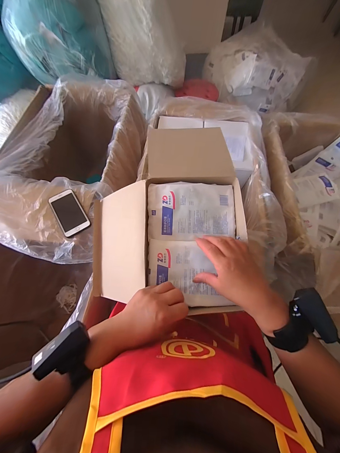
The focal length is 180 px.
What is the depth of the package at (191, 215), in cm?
38.4
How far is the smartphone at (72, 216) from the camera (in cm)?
53.9
